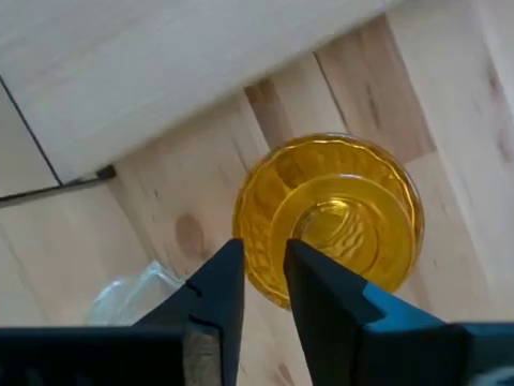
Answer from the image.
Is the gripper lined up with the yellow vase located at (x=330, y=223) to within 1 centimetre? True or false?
false
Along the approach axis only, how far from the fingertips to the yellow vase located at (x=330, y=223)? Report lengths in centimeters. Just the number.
1
